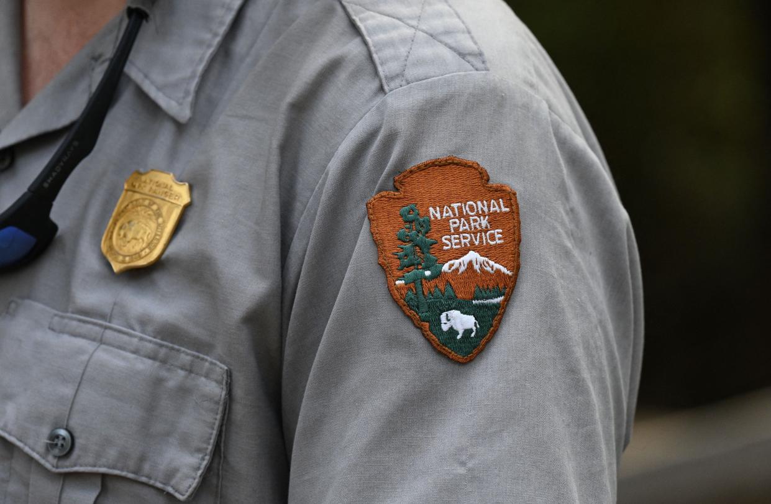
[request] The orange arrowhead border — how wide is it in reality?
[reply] 64 millimetres
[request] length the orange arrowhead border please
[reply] 91 millimetres
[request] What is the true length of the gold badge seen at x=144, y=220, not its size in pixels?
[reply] 55 millimetres
